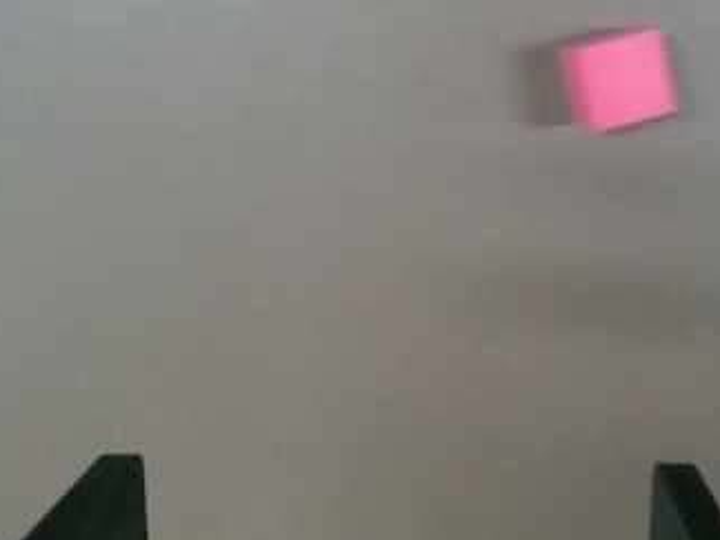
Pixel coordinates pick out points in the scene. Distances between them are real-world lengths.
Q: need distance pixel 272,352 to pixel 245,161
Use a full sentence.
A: From pixel 272,352 to pixel 245,161 it is 152mm.
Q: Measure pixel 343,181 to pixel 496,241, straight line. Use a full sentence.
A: The distance separating pixel 343,181 and pixel 496,241 is roughly 127mm.
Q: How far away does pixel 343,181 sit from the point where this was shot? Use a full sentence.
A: From the viewpoint of this photo, pixel 343,181 is 655mm away.
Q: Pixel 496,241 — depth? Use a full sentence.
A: The distance from the camera to pixel 496,241 is 663mm.
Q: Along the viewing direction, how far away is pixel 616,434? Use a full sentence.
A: Seen from the camera, pixel 616,434 lies at a depth of 703mm.
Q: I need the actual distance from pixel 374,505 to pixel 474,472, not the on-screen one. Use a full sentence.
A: Pixel 474,472 lies at a distance from pixel 374,505 of about 86mm.
